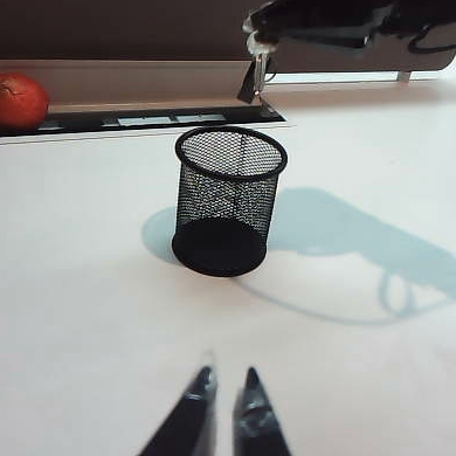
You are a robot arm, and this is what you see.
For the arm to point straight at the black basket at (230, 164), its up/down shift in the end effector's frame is 5.4 in down.
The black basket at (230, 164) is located 14.9 in from the end effector's fingertips.
